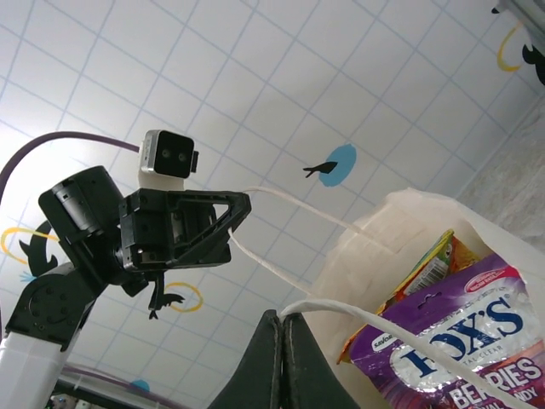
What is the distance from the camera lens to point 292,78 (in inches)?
21.14

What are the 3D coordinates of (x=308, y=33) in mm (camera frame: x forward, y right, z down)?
(516, 51, -267)

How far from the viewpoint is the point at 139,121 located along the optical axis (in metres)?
0.54

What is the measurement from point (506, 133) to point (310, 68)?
381 millimetres

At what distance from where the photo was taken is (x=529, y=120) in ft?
1.71

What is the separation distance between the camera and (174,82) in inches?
20.58

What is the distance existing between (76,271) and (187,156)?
0.503ft

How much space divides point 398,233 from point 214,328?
1.720 feet

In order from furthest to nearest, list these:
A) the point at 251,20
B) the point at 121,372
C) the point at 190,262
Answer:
the point at 121,372 > the point at 251,20 > the point at 190,262

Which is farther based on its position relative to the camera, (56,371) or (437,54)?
(437,54)

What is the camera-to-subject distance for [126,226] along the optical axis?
27.8cm

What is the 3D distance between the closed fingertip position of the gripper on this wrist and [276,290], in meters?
0.59

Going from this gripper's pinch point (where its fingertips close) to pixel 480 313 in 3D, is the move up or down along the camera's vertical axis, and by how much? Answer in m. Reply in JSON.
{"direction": "down", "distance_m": 0.030}

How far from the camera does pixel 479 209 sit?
51.8 cm

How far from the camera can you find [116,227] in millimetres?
334

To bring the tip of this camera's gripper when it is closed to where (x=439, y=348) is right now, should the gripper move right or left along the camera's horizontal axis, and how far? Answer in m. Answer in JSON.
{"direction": "right", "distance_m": 0.100}

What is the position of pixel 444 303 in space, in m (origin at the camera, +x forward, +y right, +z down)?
(0.213, 0.108, 0.063)

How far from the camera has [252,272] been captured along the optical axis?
0.65 meters

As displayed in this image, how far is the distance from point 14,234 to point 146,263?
0.48 m

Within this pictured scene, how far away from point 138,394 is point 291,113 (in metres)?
0.67

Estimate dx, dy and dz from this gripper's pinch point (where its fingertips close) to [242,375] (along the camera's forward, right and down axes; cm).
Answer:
(-3.5, -0.8, -0.4)

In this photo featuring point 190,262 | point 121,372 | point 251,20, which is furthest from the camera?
point 121,372

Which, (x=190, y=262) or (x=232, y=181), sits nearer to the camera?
(x=190, y=262)

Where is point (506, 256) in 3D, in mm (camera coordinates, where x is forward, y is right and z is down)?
(188, 131, 29)

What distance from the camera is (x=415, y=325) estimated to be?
0.22m

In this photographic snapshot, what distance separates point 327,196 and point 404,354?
1.334 ft

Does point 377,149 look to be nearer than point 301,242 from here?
Yes
